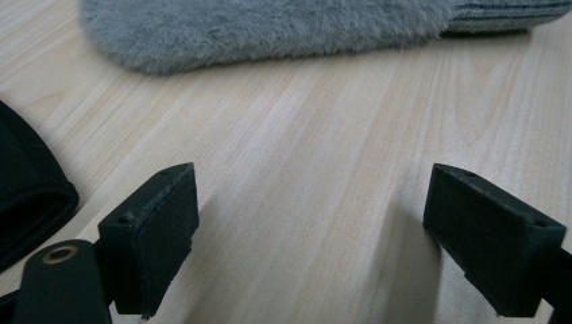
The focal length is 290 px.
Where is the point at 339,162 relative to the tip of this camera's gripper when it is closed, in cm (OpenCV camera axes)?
(1.2, -0.7, 0.4)

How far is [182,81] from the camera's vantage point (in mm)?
136

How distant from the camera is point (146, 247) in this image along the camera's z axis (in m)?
0.061

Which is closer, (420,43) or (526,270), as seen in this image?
(526,270)

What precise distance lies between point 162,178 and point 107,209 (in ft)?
0.160

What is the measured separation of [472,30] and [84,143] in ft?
0.613

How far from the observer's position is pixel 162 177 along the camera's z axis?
0.249 ft

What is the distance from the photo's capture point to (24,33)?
15.1cm

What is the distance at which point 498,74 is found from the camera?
14.0 cm

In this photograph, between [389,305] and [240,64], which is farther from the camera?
[240,64]

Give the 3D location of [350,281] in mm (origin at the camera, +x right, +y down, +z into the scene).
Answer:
(21, 40, 97)

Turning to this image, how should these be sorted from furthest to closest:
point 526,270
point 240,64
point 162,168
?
point 240,64 → point 162,168 → point 526,270

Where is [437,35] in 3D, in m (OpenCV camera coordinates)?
(0.075, -0.062, 0.143)

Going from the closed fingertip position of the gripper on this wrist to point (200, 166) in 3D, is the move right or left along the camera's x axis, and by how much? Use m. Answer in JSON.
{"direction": "left", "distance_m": 0.044}

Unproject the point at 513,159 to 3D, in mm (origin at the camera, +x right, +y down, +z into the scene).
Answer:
(93, -1, 119)

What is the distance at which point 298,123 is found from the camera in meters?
0.126

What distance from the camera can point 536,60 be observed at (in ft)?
0.477

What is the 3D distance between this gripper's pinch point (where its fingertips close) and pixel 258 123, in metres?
0.035

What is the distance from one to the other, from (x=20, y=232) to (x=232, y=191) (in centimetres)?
7.0

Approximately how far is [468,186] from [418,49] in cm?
10.0

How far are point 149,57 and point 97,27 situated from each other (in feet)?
0.108

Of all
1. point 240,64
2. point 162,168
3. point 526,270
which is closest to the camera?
point 526,270

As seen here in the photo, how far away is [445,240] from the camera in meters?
0.084

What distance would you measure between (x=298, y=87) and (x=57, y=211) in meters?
0.106

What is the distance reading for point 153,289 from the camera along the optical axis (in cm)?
6.4

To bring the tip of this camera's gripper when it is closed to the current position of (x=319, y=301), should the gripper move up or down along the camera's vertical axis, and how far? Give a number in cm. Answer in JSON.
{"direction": "down", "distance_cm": 3.8}

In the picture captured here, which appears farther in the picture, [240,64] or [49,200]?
[240,64]
